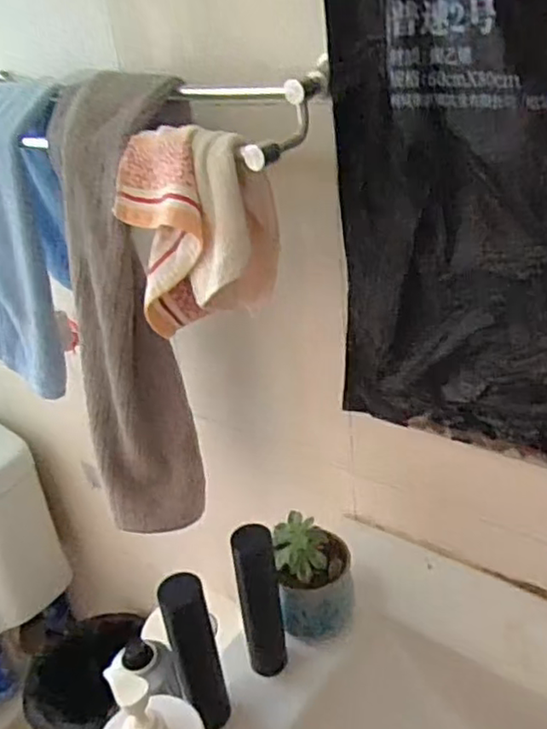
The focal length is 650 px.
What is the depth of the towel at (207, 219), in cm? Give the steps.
Edge pixels: (169, 126), (169, 339)
Physical span: about 21.1 cm
Span in the image = 339 - 126 = 213 px
Depth = focal length * physical span / span in the image = 650 * 21.1 / 213 = 64.4 cm
